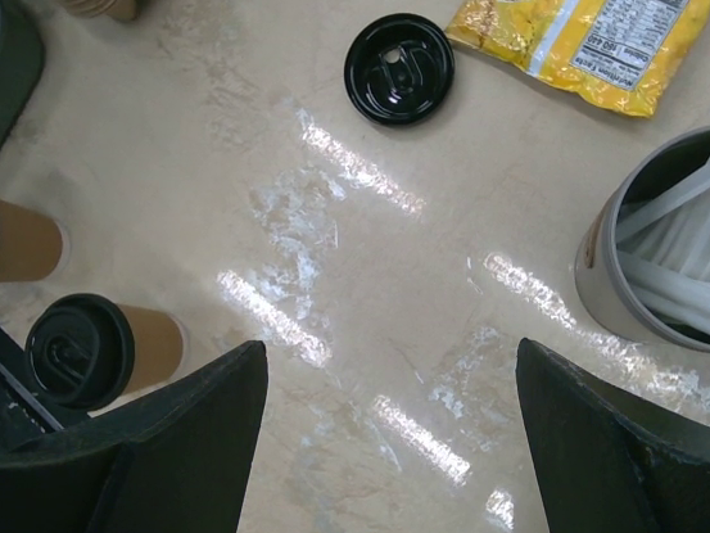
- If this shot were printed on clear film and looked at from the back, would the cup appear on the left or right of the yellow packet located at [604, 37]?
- Right.
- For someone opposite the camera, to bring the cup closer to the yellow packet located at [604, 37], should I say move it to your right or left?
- Left.
